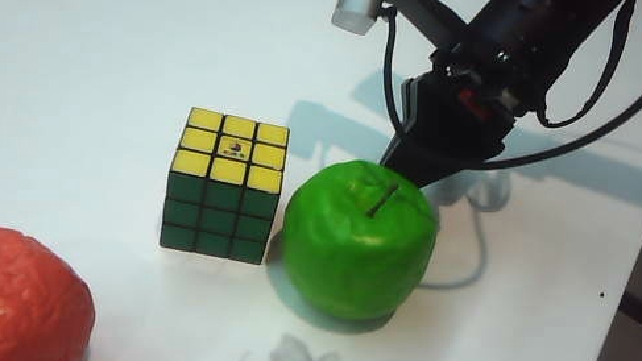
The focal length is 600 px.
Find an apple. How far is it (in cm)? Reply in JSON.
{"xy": [360, 227], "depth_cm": 28.7}
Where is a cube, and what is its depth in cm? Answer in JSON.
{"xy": [226, 171], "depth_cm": 30.3}
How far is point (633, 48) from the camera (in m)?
0.73
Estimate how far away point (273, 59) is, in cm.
50.3
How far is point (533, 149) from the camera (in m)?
0.50
